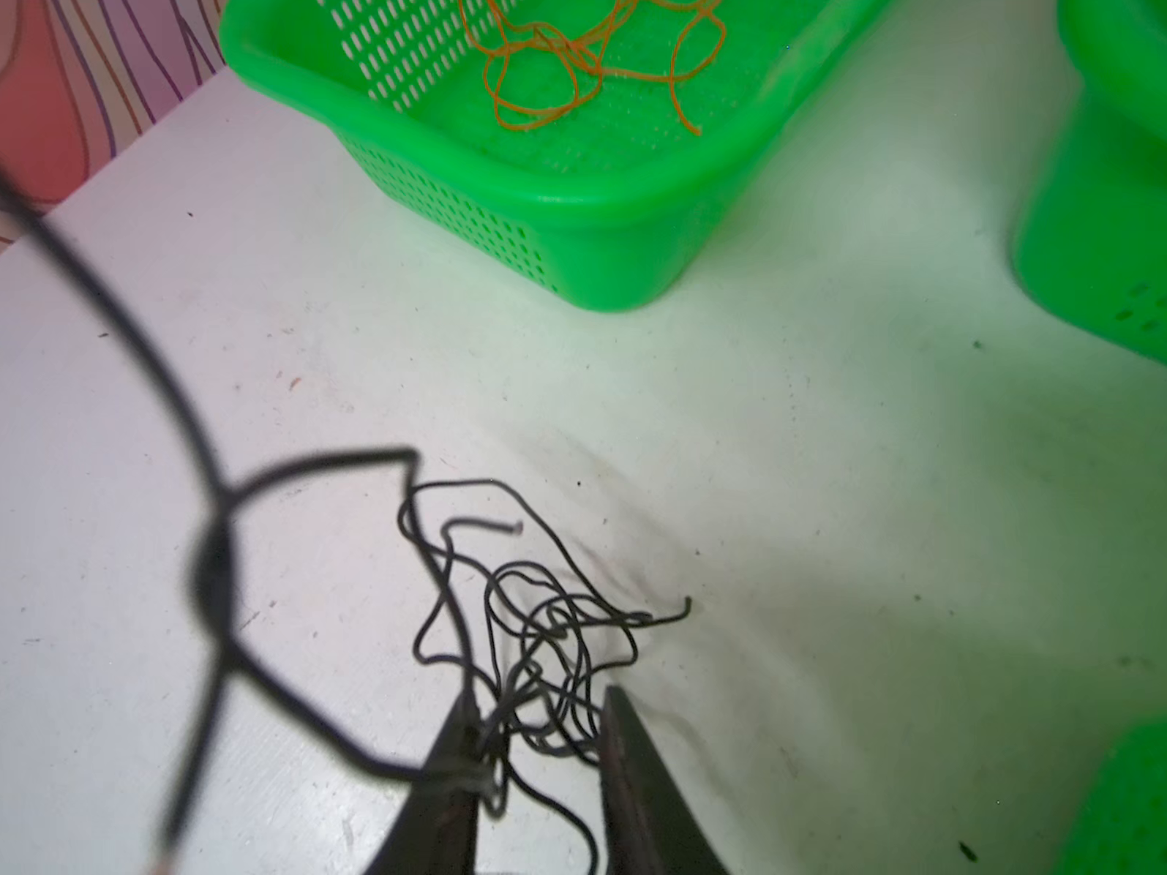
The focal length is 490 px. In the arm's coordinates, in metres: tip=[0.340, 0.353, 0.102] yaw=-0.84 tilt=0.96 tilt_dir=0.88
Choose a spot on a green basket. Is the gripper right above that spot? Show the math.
Green basket: pixel (591, 200)
Where the gripper would land: (578, 710)
Error right in the image ≈ 0.021 m
Error up in the image ≈ 0.117 m
Image right, in the arm's axes = (cos(yaw), sin(yaw)) = (cos(-0.84), sin(-0.84)) = (0.667, -0.745)
Image up, in the arm's axes = (-sin(yaw), cos(yaw)) = (0.745, 0.667)
Move = error right × image right + error up × image up = 0.021 × (0.667, -0.745) + 0.117 × (0.745, 0.667) = (0.101, 0.062) m
Target = tip + move = (0.340, 0.353) + (0.101, 0.062) = (0.441, 0.415) m
Length of the move = √(0.101² + 0.062²) = 0.119 m
Lined up (within 0.02 m)? 0.119 ≥ 0.02, so no
